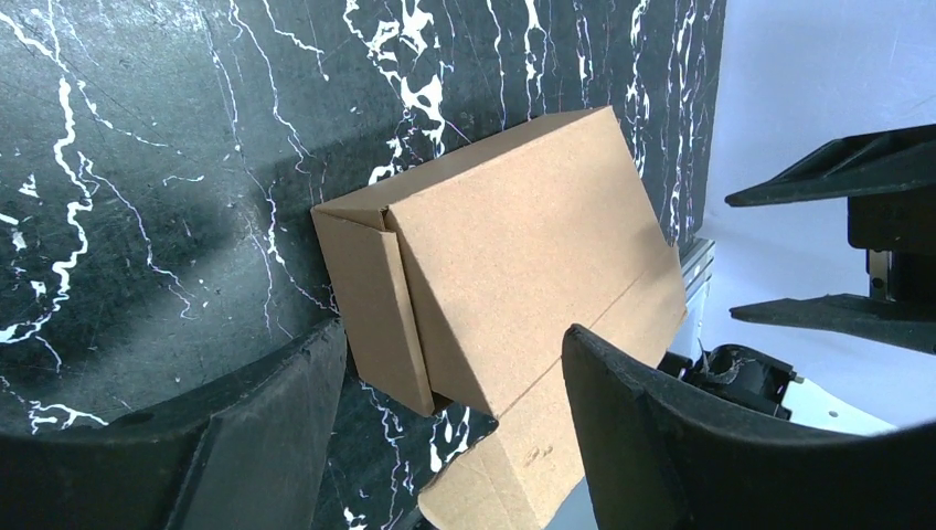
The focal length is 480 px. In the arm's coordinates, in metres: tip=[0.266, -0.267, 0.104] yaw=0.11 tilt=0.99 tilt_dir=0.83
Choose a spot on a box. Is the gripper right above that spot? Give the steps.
Box: at (501, 245)
Where the gripper would land: (298, 271)
Offset right in the picture ≈ 0.056 m
Offset up in the picture ≈ 0.012 m
Picture right, in the arm's axes = (cos(yaw), sin(yaw)) = (cos(0.11), sin(0.11)) = (0.994, 0.110)
Picture up, in the arm's axes = (-sin(yaw), cos(yaw)) = (-0.110, 0.994)
Move = offset right * picture right + offset up * picture up = 0.056 * (0.994, 0.110) + 0.012 * (-0.110, 0.994) = (0.054, 0.018) m
Target = tip + move = (0.266, -0.267) + (0.054, 0.018) = (0.320, -0.249) m
Length of the move = sqrt(0.054^2 + 0.018^2) = 0.057 m
Lined up (within 0.02 m)? 0.057 >= 0.02, so no
